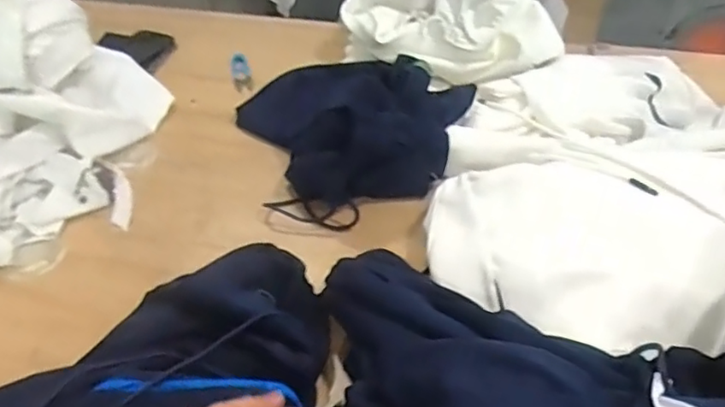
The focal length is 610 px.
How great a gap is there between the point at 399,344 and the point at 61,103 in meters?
0.60

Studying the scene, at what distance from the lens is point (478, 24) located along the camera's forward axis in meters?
0.90

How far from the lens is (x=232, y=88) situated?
0.95 m

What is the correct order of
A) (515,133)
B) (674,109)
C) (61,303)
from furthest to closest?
1. (674,109)
2. (515,133)
3. (61,303)

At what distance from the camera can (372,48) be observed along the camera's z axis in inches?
36.79

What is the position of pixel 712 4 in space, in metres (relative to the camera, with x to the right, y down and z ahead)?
(1.230, -0.698, 2.137)

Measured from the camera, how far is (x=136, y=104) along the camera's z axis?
875 mm

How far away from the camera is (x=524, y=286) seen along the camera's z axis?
532 mm

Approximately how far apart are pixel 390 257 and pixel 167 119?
0.46 metres

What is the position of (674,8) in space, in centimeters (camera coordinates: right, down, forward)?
(113.4, -70.8, 221.3)

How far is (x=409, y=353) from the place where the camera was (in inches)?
17.85

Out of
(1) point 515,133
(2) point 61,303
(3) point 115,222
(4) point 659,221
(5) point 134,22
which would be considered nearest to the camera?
(4) point 659,221

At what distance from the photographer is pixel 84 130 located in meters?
0.76

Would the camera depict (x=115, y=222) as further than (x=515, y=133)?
No

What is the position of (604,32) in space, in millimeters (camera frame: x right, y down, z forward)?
(925, -654, 2330)

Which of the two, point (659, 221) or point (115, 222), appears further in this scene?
point (115, 222)

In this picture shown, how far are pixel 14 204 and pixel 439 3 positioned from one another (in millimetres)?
648

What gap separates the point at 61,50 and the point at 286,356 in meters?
0.55

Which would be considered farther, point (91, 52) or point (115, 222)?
point (91, 52)

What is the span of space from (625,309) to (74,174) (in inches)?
24.16

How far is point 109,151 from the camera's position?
78.9 centimetres

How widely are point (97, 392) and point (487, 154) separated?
1.696ft

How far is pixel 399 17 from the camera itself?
96.3 centimetres
